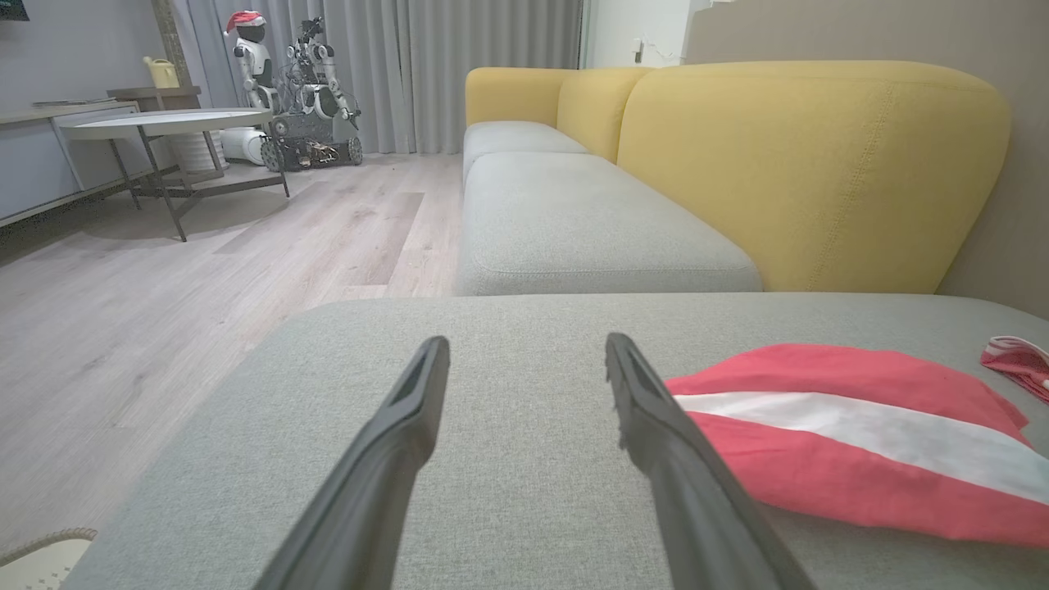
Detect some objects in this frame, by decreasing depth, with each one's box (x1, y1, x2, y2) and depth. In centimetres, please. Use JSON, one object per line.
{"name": "grey curtain", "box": [189, 0, 583, 153], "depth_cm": 322.4}
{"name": "black wheeled robot", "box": [227, 11, 363, 171], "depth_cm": 290.3}
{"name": "white humanoid robot", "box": [288, 17, 360, 127], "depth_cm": 287.2}
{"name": "white humanoid robot", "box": [225, 11, 281, 114], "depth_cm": 280.6}
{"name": "yellow watering can", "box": [143, 57, 179, 88], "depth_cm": 221.9}
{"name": "round coffee table", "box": [62, 108, 290, 242], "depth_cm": 142.8}
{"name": "yellow grey sofa", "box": [458, 61, 1010, 295], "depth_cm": 61.9}
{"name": "red white striped cloth", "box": [667, 344, 1049, 547], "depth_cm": 24.3}

